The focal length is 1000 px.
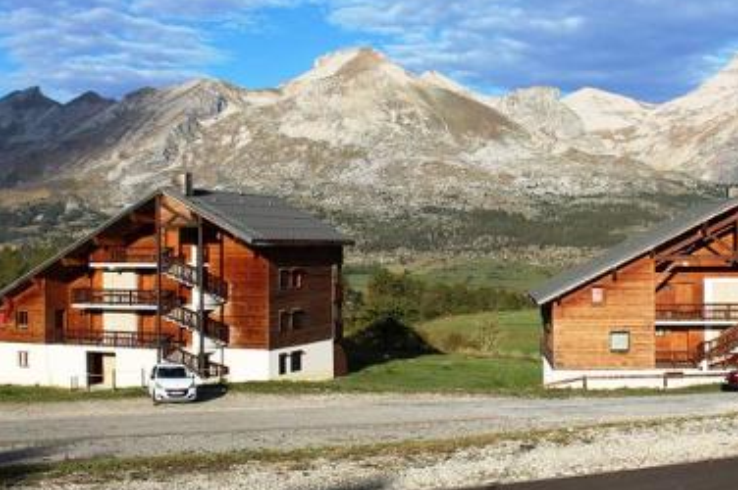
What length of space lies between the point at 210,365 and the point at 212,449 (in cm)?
2279

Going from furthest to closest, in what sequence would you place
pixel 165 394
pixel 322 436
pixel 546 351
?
1. pixel 546 351
2. pixel 165 394
3. pixel 322 436

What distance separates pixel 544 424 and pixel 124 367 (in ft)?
95.4

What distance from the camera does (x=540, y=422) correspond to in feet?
116

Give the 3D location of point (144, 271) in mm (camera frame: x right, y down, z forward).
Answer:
(-12355, 1467, 56816)

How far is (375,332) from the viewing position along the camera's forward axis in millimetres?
77185

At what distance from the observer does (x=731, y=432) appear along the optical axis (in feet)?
102

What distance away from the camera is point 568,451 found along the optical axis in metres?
28.6

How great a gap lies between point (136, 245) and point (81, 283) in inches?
164

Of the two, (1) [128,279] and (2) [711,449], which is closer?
(2) [711,449]

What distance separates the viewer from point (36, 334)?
58.5 m

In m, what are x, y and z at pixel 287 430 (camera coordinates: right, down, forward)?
(-2.80, 6.46, 35.25)

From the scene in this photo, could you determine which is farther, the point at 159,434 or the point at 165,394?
the point at 165,394

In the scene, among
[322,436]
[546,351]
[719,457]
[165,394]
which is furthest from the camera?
[546,351]

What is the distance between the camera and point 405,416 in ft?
125

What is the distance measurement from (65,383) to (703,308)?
116 ft

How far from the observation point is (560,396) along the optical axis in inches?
1768

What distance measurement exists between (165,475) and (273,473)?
276 centimetres

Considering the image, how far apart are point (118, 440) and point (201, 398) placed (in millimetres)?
11962

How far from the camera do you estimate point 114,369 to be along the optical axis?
56567 millimetres

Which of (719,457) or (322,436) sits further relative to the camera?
(322,436)

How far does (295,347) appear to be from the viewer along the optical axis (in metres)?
54.9

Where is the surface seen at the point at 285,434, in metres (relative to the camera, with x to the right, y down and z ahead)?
(-2.79, 6.41, 34.27)
